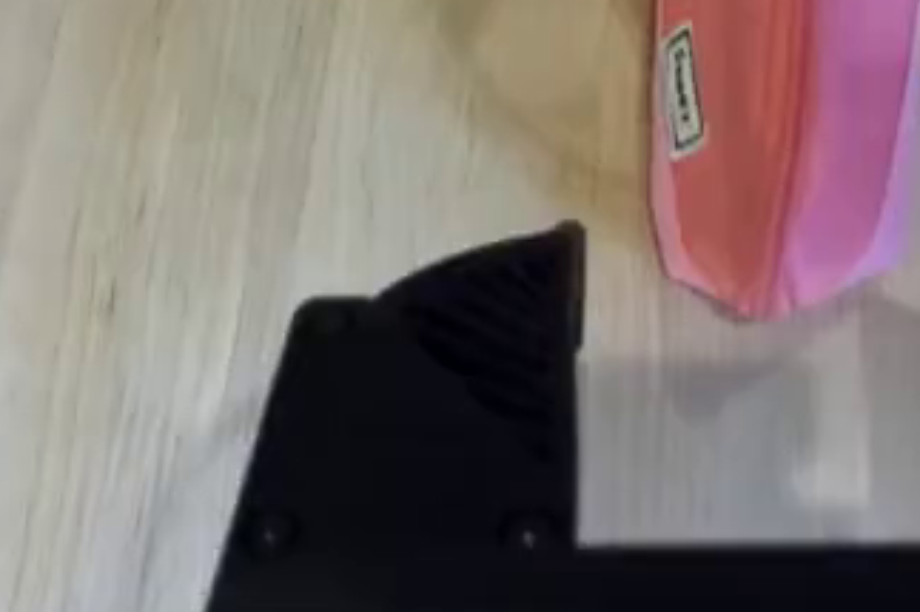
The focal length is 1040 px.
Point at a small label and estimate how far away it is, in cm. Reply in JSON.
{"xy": [679, 44], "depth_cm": 30.3}
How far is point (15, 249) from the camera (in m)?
0.330
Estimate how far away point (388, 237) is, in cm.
33.3
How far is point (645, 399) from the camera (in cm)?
32.2
